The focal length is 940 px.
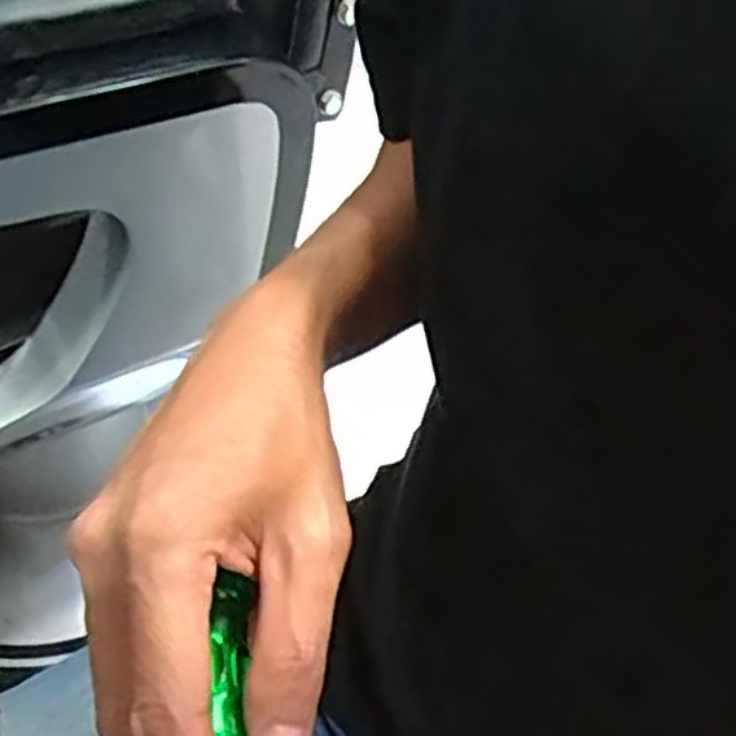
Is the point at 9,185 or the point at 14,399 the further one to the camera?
the point at 14,399

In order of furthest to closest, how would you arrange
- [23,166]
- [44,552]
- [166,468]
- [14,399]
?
[44,552], [14,399], [23,166], [166,468]

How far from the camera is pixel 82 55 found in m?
0.563

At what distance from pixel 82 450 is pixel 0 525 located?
117mm

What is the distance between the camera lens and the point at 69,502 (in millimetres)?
1074

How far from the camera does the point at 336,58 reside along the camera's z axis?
78.1cm

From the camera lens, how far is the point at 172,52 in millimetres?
592

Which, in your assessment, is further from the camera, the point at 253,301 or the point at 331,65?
the point at 331,65

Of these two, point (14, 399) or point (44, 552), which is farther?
point (44, 552)

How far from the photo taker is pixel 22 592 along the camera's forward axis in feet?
3.414

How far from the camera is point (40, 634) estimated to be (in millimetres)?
1060

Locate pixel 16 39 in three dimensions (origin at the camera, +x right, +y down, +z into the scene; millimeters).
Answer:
(-210, -196, 541)

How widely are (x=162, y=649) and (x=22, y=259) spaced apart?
1.765 ft

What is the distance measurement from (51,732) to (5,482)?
480mm

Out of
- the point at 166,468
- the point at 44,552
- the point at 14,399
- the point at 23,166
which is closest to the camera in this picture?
the point at 166,468

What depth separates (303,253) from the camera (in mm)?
367

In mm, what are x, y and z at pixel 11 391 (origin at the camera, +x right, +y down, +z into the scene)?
(-292, 20, 757)

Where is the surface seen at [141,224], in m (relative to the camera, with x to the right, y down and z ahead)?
(-0.164, -0.104, 0.667)

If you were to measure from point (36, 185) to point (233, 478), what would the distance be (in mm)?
371

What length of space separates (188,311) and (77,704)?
0.313 meters

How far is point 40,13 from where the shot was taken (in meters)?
0.554

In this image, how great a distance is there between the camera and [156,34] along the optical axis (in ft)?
1.924

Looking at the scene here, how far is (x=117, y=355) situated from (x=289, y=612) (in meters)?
0.505
